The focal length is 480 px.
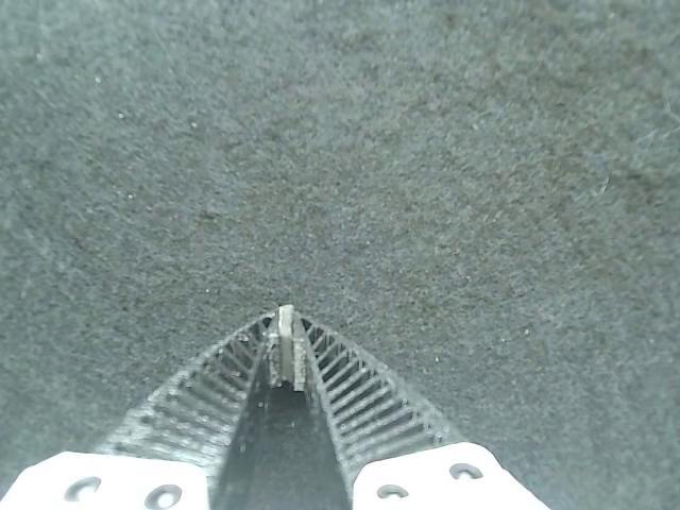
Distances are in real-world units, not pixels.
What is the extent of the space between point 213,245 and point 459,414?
0.09 metres

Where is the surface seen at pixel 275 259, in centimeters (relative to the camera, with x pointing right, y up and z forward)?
(-1.7, -0.4, 14.5)

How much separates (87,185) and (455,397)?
0.13 m

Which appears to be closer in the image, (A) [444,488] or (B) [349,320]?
(A) [444,488]

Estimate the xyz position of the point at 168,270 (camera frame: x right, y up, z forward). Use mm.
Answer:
(-49, -7, 146)

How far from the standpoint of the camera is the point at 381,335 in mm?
147

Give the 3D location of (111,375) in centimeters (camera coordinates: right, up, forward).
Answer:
(-6.8, -3.9, 15.0)

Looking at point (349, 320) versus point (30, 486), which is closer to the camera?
point (30, 486)

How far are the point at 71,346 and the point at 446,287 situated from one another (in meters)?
0.12

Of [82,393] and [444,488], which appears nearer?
[444,488]

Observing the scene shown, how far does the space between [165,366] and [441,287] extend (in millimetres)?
87

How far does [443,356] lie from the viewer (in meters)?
0.15

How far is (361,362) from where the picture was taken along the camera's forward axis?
105 mm

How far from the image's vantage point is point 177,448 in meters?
0.08

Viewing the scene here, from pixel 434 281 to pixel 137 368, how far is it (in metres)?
0.09

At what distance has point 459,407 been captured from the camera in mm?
148

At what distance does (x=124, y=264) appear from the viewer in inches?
5.73

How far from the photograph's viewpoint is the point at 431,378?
0.483 feet

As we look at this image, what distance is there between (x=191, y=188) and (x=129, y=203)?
0.063ft

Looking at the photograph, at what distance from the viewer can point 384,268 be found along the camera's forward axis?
0.14m

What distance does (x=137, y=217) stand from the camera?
0.472 feet
